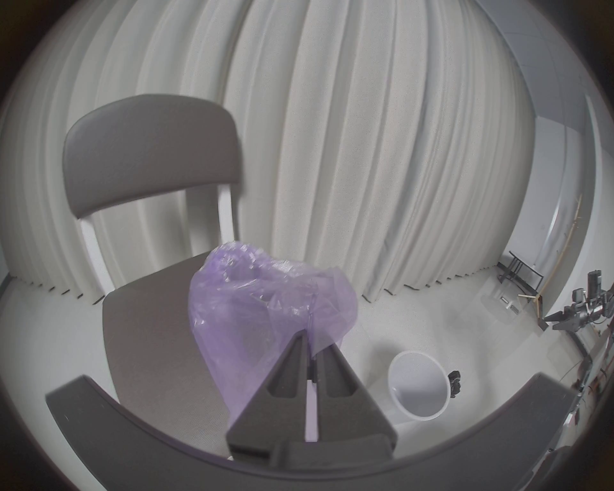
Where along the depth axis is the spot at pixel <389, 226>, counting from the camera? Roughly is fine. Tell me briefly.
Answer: 75 centimeters.
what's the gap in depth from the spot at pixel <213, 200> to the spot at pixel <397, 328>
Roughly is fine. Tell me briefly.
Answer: Close to 36 centimeters.
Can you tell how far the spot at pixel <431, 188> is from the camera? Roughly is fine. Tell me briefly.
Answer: It's 72 centimeters away.
